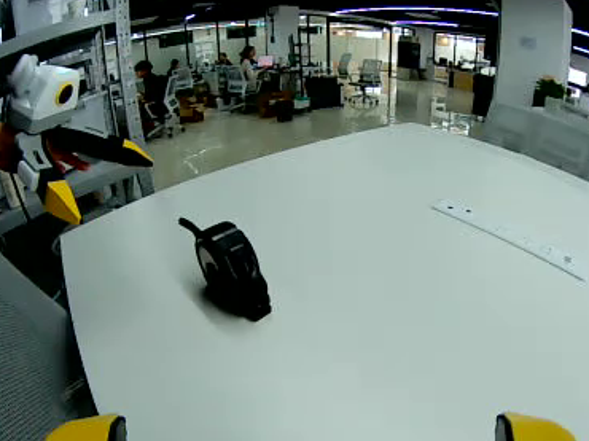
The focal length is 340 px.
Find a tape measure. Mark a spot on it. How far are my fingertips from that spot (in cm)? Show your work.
Where the fingertips would meet: pixel (324, 415), depth: about 12.5 cm
Tape measure: pixel (233, 266), depth: about 34.2 cm
Forward = object depth - fingertip depth = 34.2 - 12.5 = 21.7 cm
Right of the fingertips: about -8.8 cm
Down from the fingertips: about -5.7 cm
Total distance = sqrt(forward^2 + right^2 + down^2) = sqrt(21.7^2 + (-8.8)^2 + (-5.7)^2) = 24.1 cm
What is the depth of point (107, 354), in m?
0.310
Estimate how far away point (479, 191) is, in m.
0.639
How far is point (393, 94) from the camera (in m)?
5.092
